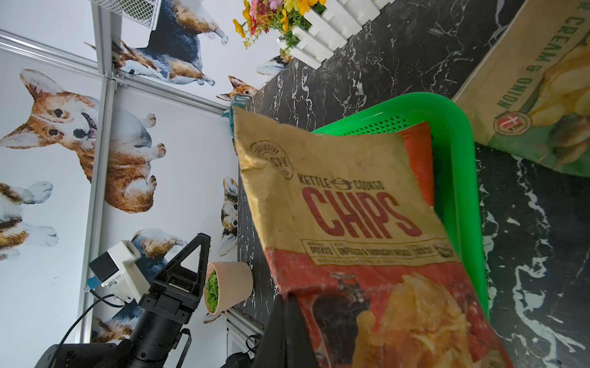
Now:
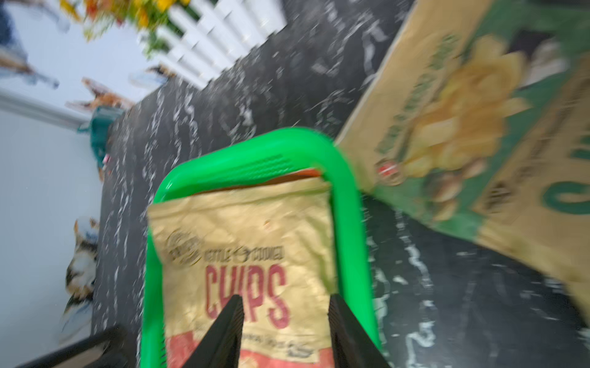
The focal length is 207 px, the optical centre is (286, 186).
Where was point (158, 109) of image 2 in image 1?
[278, 91]
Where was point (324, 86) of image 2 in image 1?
[442, 48]
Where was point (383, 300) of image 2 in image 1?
[491, 237]
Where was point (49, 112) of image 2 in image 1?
[207, 103]
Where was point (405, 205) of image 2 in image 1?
[527, 153]
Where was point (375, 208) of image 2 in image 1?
[490, 159]
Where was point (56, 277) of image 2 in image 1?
[217, 214]
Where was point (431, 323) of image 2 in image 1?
[545, 258]
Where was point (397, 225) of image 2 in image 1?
[518, 173]
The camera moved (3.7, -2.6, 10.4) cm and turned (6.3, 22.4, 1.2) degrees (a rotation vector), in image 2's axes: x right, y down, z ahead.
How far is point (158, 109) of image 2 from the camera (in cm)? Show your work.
Match in image 1: (278, 91)
Lens distortion: small, but non-square pixels can throw off triangulation
Depth by eye ≈ 50.6 cm
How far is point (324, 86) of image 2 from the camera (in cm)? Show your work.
Match in image 1: (442, 48)
Lens distortion: small, but non-square pixels can throw off triangulation
Depth by eye ≈ 28.8 cm
